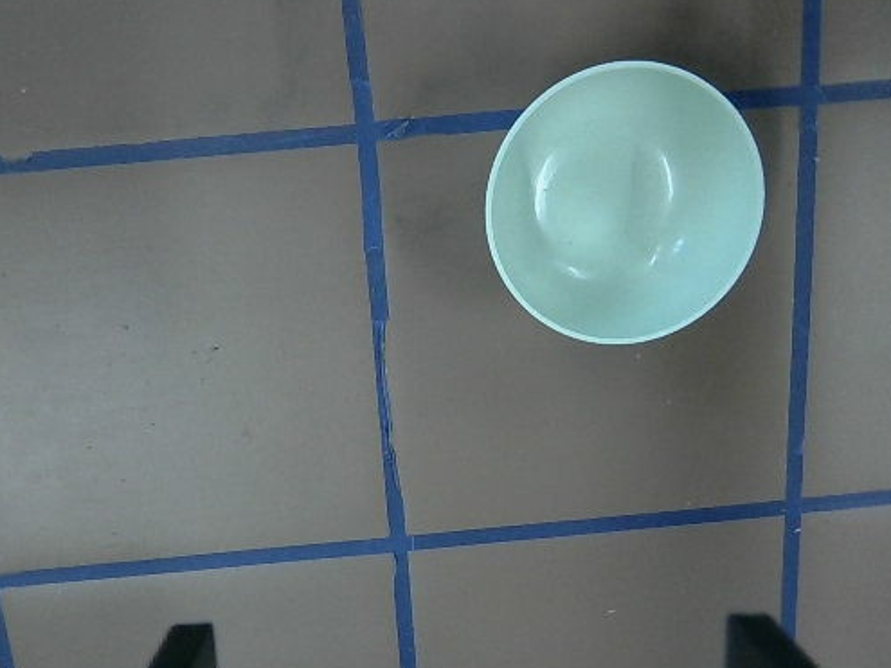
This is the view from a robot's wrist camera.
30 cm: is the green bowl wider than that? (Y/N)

N

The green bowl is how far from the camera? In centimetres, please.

45.1 cm

